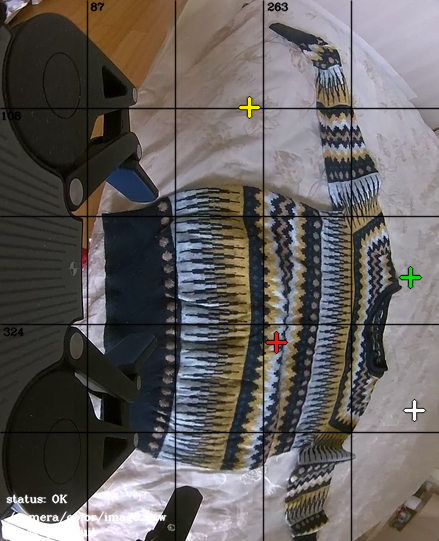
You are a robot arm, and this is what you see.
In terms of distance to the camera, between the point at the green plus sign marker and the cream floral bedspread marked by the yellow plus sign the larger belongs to the point at the green plus sign marker.
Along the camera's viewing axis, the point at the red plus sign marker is two hundred ninety-five millimetres out.
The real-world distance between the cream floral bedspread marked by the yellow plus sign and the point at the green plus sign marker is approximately four hundred seventy-nine millimetres.
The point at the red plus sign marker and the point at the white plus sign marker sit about six hundred thirty-seven millimetres from each other.
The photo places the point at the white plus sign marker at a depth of five hundred twelve millimetres.
